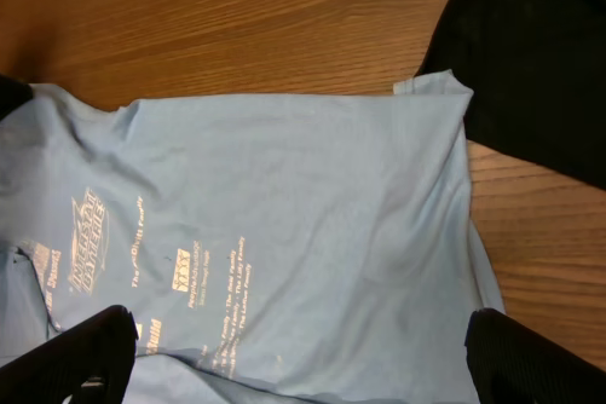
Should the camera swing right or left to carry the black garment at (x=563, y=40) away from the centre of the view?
Left.

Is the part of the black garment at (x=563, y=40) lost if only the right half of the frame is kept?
No.

